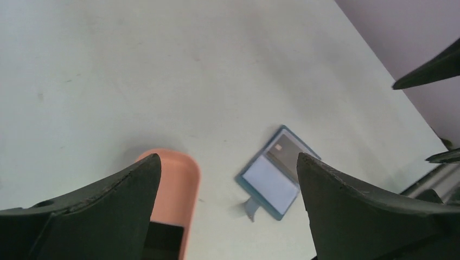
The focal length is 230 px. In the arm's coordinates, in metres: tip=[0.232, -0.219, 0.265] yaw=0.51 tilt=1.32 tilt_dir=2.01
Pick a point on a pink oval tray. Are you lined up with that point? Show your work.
Pink oval tray: pixel (181, 173)
Spot straight below the gripper: (192, 203)
Error right in the picture ≈ -0.019 m
Error up in the picture ≈ 0.053 m
Picture right, in the arm's axes = (cos(yaw), sin(yaw)) = (cos(0.51), sin(0.51)) = (0.873, 0.488)
Picture up, in the arm's axes = (-sin(yaw), cos(yaw)) = (-0.488, 0.873)
Move = error right × picture right + error up × picture up = -0.019 × (0.873, 0.488) + 0.053 × (-0.488, 0.873) = (-0.042, 0.037) m
Target = tip + move = (0.232, -0.219) + (-0.042, 0.037) = (0.190, -0.182) m
Length of the move = √((-0.042)² + 0.037²) = 0.056 m
Lined up (within 0.02 m)? 0.056 ≥ 0.02, so no
